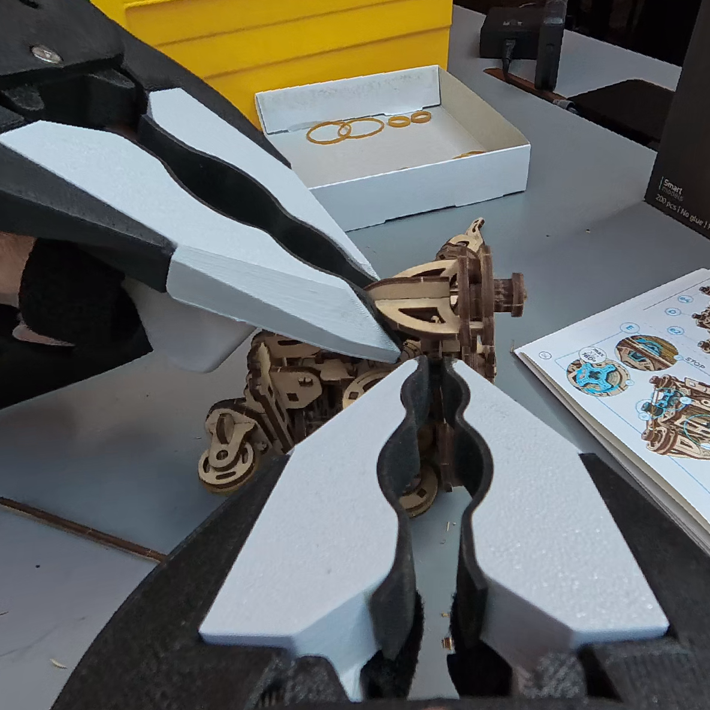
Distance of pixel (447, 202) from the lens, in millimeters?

350 millimeters

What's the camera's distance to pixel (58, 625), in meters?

0.187 meters

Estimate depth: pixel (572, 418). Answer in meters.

0.209 meters

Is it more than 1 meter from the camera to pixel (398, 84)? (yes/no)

No

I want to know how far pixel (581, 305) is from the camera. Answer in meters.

0.261 meters

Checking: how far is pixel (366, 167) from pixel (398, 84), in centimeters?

11.4 centimeters

